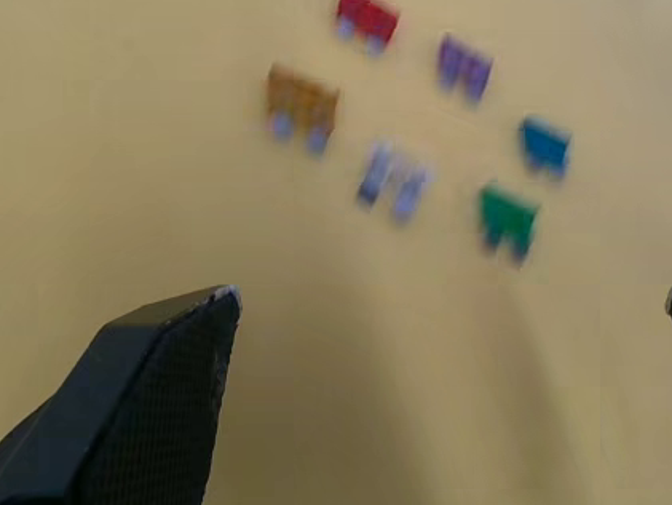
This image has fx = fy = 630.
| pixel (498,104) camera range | 208 mm. |
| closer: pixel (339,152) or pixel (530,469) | Pixel (530,469). |
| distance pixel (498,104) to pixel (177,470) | 168 mm. |
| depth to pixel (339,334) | 143 mm. |
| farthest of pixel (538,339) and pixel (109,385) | Pixel (538,339). |
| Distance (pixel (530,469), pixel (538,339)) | 36 mm. |
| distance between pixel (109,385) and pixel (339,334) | 80 mm. |
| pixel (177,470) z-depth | 77 mm. |
